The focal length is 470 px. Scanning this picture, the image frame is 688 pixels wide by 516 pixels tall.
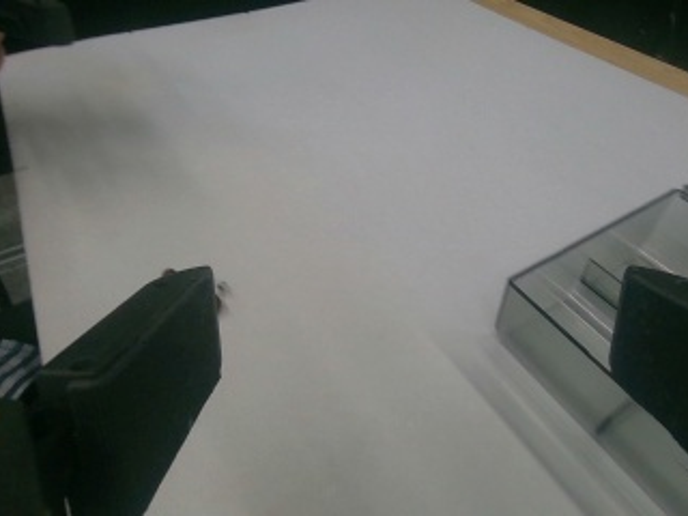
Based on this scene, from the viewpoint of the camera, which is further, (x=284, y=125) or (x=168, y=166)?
(x=284, y=125)

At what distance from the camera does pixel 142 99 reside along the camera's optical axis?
1.321 ft

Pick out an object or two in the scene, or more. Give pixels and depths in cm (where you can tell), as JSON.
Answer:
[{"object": "box", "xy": [585, 291], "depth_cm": 23.8}, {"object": "small bead", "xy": [222, 289]}]

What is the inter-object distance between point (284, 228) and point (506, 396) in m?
0.16

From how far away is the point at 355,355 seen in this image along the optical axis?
0.22 metres

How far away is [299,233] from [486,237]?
11.2cm

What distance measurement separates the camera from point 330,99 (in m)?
0.40

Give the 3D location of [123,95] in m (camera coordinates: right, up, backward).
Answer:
(-0.189, 0.140, -0.409)

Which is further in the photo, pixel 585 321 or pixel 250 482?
pixel 585 321

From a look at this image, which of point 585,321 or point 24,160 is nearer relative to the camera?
point 585,321

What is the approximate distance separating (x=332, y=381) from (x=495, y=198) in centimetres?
16.5

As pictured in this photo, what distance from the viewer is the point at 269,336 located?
0.758 feet

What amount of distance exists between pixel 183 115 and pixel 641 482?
38.2cm

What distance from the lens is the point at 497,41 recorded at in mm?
482

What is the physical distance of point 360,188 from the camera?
0.31 metres

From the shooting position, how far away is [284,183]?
0.32 meters

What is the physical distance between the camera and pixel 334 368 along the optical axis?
21.8 centimetres

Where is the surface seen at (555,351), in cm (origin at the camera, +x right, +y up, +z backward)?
(8.5, -3.8, -18.4)
